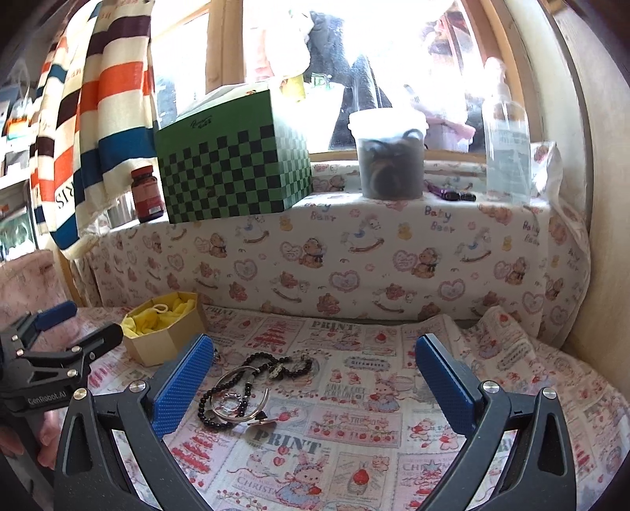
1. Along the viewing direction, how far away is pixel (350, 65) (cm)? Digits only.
58
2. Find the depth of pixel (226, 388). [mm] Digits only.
204
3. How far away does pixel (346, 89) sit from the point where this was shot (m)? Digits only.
0.61
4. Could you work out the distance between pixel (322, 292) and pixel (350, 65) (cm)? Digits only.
75
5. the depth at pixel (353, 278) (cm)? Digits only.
29
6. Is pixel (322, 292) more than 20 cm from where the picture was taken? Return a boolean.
true
